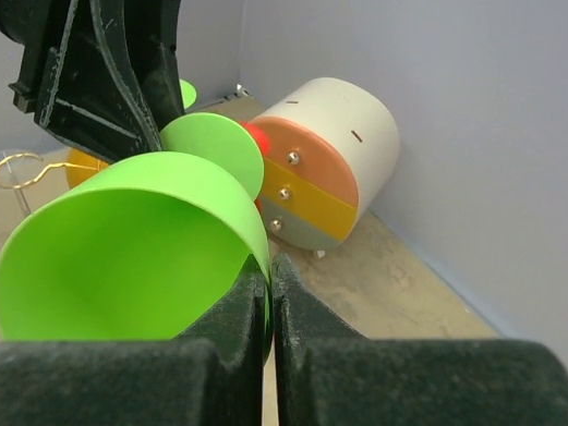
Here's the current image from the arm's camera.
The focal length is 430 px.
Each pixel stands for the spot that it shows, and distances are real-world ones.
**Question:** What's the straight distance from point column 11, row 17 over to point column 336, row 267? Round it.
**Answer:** Roughly 62 centimeters.

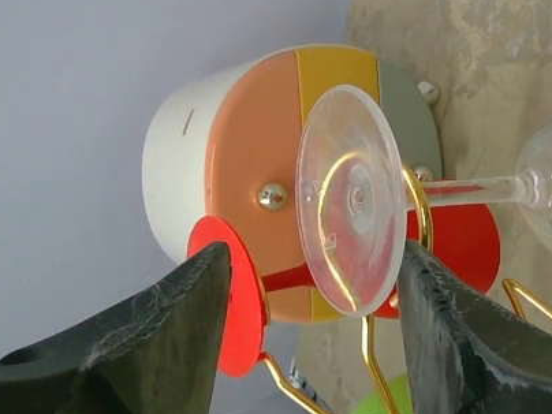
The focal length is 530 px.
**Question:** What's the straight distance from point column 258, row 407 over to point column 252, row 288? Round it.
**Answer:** Roughly 67 centimeters.

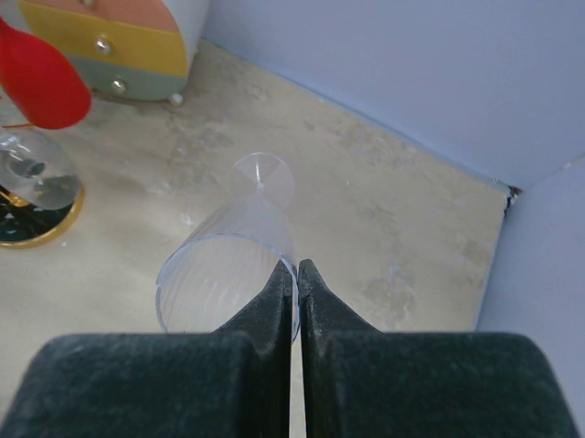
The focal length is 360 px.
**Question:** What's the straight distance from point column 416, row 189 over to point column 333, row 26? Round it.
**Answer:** Roughly 32 centimeters.

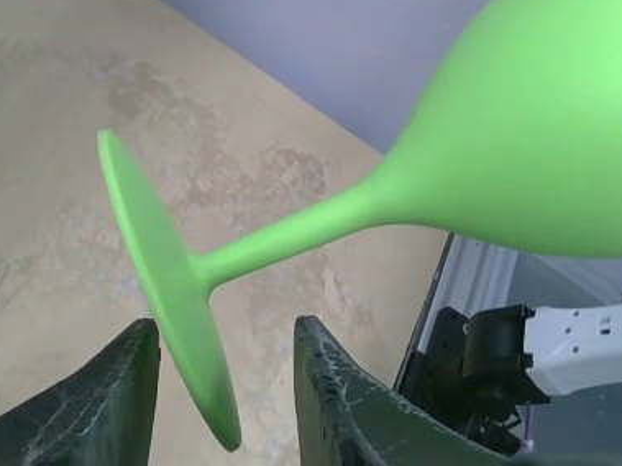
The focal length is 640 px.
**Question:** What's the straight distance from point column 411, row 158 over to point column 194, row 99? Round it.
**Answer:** Roughly 62 centimeters.

